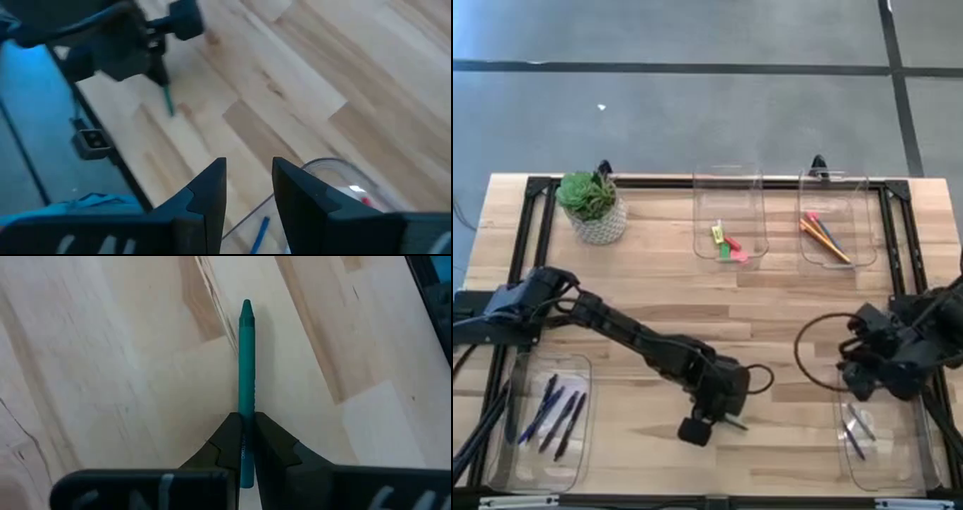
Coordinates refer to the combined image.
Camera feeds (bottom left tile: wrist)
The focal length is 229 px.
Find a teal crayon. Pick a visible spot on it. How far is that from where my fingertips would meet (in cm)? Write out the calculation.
Where the fingertips would meet: at (248, 425), depth ≈ 11.0 cm
Teal crayon: at (245, 362), depth ≈ 10.5 cm
Forward = object depth - fingertip depth = 10.5 - 11.0 = -0.5 cm
Right of the fingertips ≈ -0.1 cm
Down from the fingertips ≈ -3.0 cm
Straight-line distance = √(forward² + right² + down²) = √((-0.5)² + (-0.1)² + (-3.0)²) = 3.0 cm
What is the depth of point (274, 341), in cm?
11.9
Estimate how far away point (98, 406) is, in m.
0.10
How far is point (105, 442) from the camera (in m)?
0.10
